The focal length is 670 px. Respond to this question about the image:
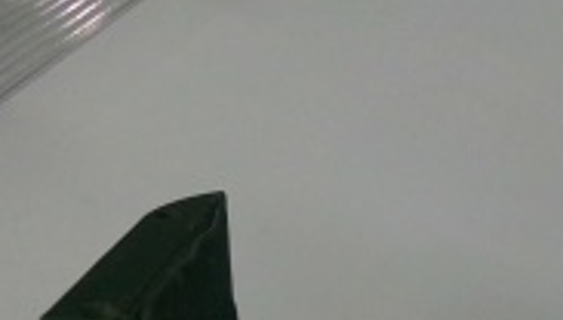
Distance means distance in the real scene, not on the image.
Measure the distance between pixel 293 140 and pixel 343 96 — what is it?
0.03 m

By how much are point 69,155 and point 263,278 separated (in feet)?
0.38

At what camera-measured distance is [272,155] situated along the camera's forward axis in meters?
0.28

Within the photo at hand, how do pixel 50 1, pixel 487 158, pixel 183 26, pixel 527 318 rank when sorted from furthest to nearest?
pixel 50 1
pixel 183 26
pixel 487 158
pixel 527 318

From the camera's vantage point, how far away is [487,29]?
0.30m

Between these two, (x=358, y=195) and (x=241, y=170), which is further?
(x=241, y=170)

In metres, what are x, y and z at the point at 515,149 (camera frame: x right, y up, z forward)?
(0.091, 0.004, 0.250)

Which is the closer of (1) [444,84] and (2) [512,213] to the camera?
(2) [512,213]

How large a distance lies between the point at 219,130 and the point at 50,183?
7.2 cm

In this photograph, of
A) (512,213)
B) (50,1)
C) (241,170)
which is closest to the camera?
(512,213)

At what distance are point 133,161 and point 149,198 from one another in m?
0.02

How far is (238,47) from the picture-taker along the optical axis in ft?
1.09

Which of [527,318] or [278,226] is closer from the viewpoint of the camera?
[527,318]

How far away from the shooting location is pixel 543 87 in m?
0.27

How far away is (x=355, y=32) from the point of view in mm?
321

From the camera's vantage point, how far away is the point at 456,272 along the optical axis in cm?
21.9

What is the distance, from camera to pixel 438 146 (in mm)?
260

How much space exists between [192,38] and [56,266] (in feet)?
0.44

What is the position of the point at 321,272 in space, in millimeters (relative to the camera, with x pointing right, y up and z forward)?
(15, -39, 233)

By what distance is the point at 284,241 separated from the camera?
0.25 metres

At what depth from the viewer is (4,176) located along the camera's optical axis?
0.995 ft

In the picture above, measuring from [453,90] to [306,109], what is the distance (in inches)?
2.51

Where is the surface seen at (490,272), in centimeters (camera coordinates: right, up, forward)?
(7.1, -3.8, 21.6)
